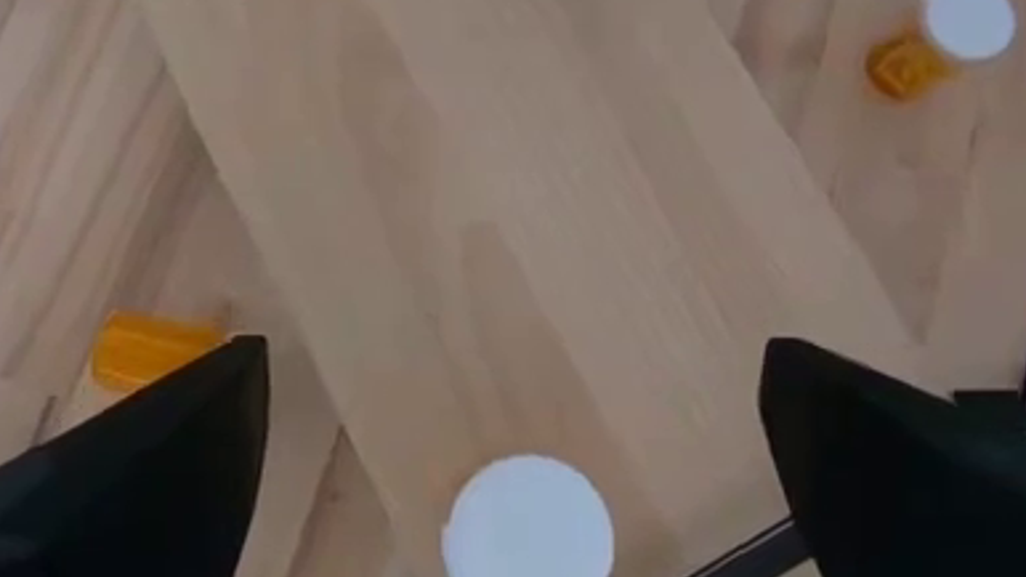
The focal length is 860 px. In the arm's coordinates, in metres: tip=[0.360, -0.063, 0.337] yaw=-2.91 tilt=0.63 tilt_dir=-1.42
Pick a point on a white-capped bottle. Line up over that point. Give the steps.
White-capped bottle: pixel (524, 535)
Where the gripper would land: (449, 444)
Error right in the picture ≈ 0.018 m
Error up in the picture ≈ -0.026 m
Picture right, in the arm's axes = (cos(yaw), sin(yaw)) = (cos(-2.91), sin(-2.91)) = (-0.973, -0.230)
Picture up, in the arm's axes = (-sin(yaw), cos(yaw)) = (0.230, -0.973)
Move = error right × picture right + error up × picture up = 0.018 × (-0.973, -0.230) + (-0.026) × (0.230, -0.973) = (-0.023, 0.021) m
Target = tip + move = (0.360, -0.063) + (-0.023, 0.021) = (0.337, -0.042) m
Length of the move = √((-0.023)² + 0.021²) = 0.031 m
Lined up already (within 0.02 m)? 0.031 ≥ 0.02, so no
